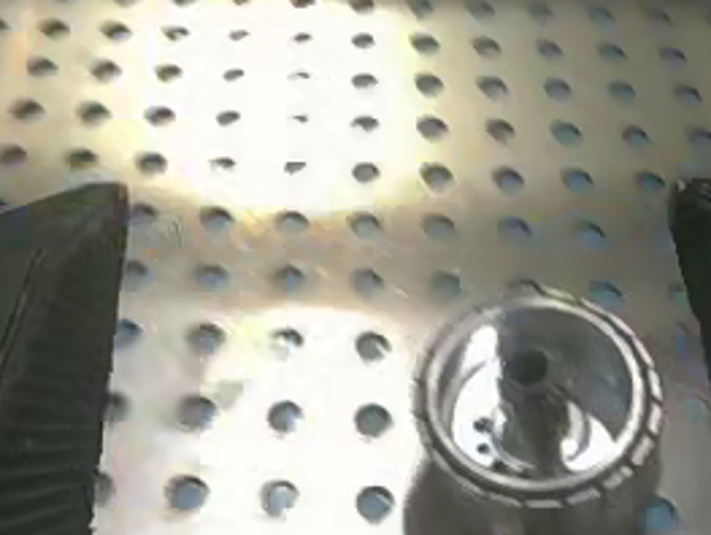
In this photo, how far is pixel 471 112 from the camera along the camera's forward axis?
0.717ft

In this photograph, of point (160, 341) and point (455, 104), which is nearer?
point (160, 341)

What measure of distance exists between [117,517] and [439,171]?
0.295 ft

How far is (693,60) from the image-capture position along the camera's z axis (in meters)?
0.23

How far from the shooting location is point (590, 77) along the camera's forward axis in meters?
0.23

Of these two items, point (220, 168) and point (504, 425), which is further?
point (220, 168)

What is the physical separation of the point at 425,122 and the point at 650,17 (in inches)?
2.49

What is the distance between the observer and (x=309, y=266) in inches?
7.55

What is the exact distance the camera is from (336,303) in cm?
18.7

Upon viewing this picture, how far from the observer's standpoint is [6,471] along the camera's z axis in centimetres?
6.8

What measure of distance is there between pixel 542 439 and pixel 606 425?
0.01 meters

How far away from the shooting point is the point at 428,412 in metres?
0.15

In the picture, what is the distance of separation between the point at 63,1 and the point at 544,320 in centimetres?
13.9

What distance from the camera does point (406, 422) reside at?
173 mm

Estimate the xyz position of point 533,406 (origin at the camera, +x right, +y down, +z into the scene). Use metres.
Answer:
(0.024, 0.019, 0.153)

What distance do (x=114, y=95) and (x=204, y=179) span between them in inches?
1.23

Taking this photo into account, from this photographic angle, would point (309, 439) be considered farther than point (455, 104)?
No

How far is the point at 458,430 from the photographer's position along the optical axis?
0.516 ft

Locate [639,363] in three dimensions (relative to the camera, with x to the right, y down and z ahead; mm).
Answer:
(40, 13, 156)

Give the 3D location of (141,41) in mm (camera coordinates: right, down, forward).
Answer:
(-48, -50, 227)

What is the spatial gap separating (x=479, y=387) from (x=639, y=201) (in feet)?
0.22
